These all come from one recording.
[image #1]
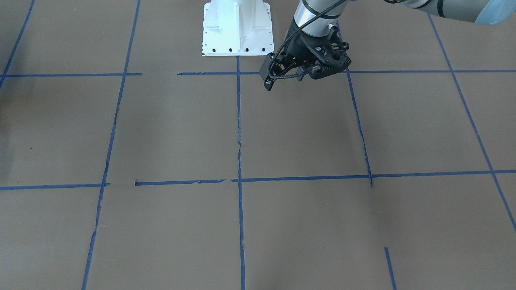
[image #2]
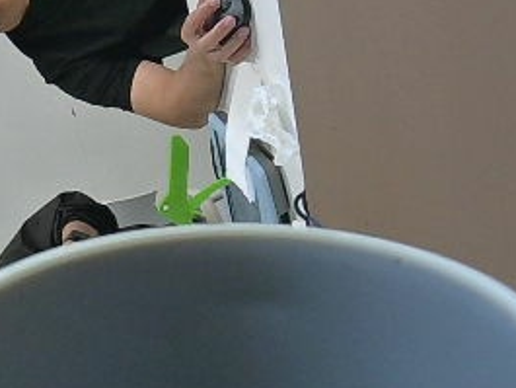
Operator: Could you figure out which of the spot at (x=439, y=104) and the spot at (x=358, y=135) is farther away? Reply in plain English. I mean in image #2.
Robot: Of the spot at (x=439, y=104) and the spot at (x=358, y=135), the one sitting further away is the spot at (x=358, y=135).
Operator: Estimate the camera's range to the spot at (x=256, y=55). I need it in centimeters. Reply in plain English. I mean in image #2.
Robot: The camera sees the spot at (x=256, y=55) at a depth of 117.7 cm.
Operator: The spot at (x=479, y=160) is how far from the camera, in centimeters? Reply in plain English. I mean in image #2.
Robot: The camera depth at the spot at (x=479, y=160) is 50.8 cm.
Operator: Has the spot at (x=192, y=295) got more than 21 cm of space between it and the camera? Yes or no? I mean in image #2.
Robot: no
